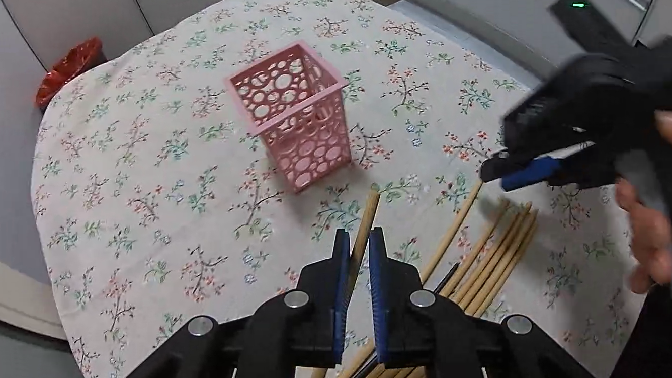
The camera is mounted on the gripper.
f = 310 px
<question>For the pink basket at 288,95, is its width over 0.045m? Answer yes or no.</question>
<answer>yes</answer>
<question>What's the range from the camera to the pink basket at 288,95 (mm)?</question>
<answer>Looking through the camera, the pink basket at 288,95 is about 285mm away.</answer>
